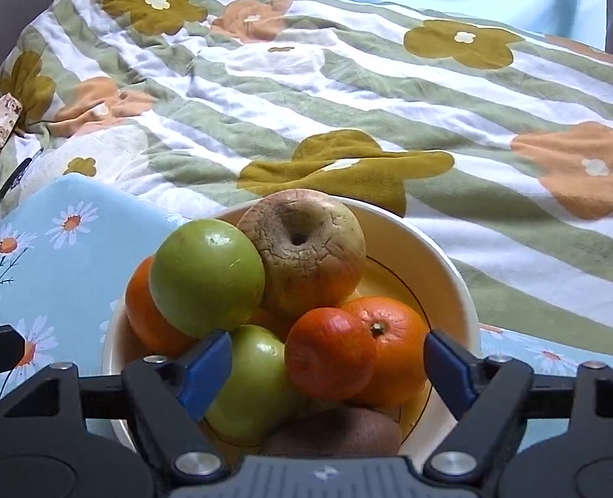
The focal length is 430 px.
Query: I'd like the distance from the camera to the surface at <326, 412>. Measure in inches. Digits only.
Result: 7.0
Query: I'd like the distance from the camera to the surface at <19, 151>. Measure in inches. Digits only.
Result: 31.6
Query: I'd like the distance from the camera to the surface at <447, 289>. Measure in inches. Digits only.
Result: 8.8
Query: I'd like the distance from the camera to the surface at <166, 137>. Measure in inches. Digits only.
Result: 29.7
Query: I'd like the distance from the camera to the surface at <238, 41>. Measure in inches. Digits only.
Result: 40.4
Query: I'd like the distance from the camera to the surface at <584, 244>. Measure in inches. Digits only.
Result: 18.9
